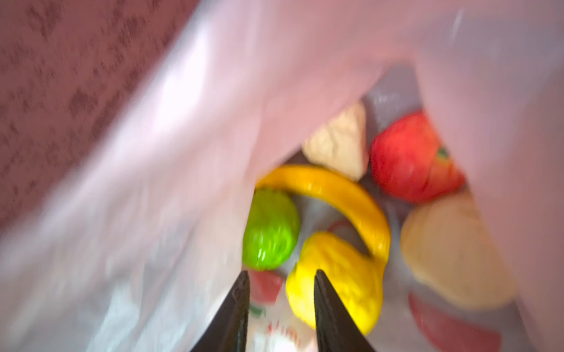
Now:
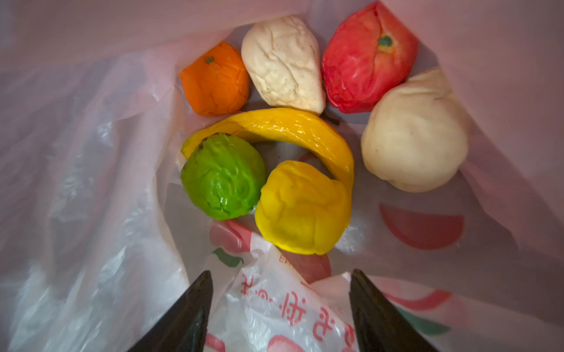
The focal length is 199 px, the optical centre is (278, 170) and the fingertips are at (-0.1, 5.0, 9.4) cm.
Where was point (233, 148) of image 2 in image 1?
[278, 207]
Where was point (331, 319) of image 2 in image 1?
out of view
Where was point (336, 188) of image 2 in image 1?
[371, 276]
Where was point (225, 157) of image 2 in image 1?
[271, 216]
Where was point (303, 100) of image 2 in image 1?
[341, 162]
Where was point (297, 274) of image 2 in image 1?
out of view
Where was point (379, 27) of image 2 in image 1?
[438, 139]
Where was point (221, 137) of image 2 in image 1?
[269, 195]
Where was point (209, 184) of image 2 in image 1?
[252, 237]
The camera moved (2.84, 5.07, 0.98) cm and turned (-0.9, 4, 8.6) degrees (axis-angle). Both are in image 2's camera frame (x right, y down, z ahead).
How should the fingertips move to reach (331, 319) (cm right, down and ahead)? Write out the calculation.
In image 1: out of view, so can't triangulate
Estimated depth ≈ 13.0 cm
Right of the camera ≈ 3.5 cm
Down from the camera ≈ 9.1 cm
Offset = (right, down, depth) − fingertips = (3.5, 9.1, 13.0) − (-0.1, 5.0, 9.4) = (3.6, 4.1, 3.6) cm
If I closed now, would that point be between the fingertips? no
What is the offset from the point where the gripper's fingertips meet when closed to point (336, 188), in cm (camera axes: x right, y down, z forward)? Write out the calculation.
In image 1: (371, 276)
Lens distortion: small, but non-square pixels can throw off triangulation
Estimated depth ≈ 14.6 cm
Right of the camera = (x − centre x) × depth ÷ focal length = (336 − 278) × 14.6 ÷ 199 = 4.3 cm
Down from the camera = (y − centre y) × depth ÷ focal length = (188 − 170) × 14.6 ÷ 199 = 1.3 cm
Offset = (right, down, depth) − fingertips = (4.3, 1.3, 14.6) − (-0.1, 5.0, 9.4) = (4.4, -3.7, 5.2) cm
If I closed now, would that point be between the fingertips? no
